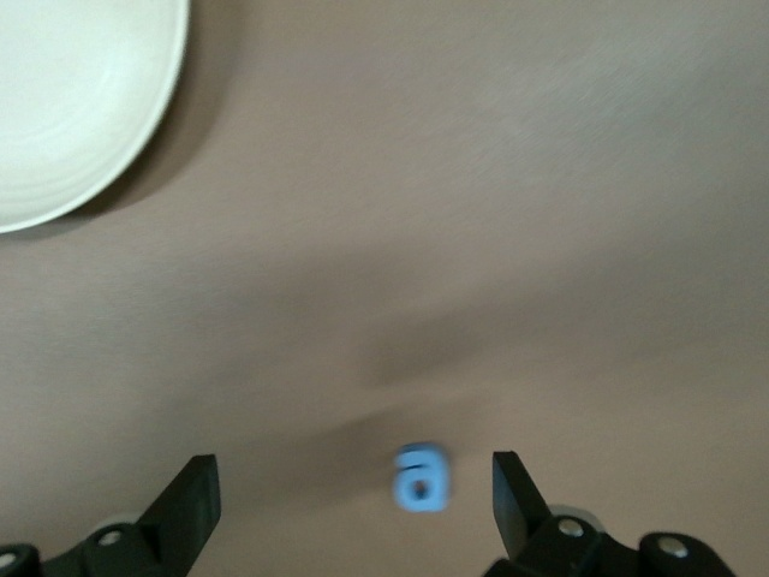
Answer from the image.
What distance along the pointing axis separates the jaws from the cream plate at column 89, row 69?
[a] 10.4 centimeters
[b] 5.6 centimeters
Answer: b
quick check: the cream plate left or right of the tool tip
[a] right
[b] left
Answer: b
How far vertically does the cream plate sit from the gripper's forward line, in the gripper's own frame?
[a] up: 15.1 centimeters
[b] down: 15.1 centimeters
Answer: a
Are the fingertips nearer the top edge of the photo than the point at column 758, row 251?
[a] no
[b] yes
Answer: a
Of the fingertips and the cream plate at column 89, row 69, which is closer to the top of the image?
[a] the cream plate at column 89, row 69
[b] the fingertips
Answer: a
